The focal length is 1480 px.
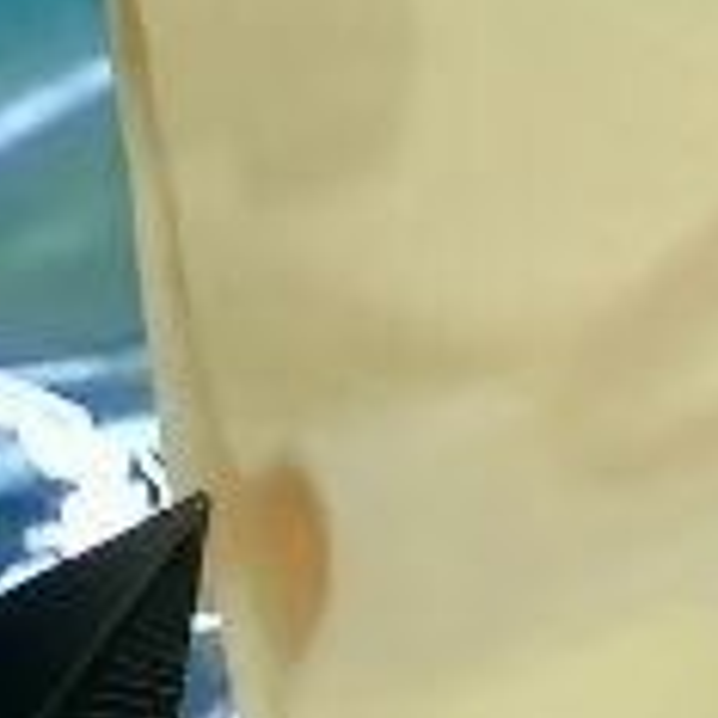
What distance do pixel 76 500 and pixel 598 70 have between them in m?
0.119

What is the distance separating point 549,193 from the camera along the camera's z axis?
0.866 ft

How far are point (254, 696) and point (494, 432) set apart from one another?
6.3 centimetres

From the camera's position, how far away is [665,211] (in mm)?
271

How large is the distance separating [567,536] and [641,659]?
30mm

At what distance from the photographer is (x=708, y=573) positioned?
0.930 ft

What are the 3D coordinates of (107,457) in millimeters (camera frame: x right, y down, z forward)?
(-42, 16, 251)

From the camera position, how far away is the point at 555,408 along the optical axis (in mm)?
270

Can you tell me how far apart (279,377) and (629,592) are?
3.17 inches

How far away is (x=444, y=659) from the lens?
0.272 m

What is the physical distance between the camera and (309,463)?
0.259 m

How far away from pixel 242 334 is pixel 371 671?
0.066 meters

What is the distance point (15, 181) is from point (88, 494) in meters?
0.053

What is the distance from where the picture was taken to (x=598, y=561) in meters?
0.277

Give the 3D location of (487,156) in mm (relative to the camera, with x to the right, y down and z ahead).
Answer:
(23, -36, 260)

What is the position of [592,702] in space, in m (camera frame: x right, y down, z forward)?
(0.044, 0.066, 0.282)

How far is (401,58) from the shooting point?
25.4 cm

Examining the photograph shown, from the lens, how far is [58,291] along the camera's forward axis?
0.244 m
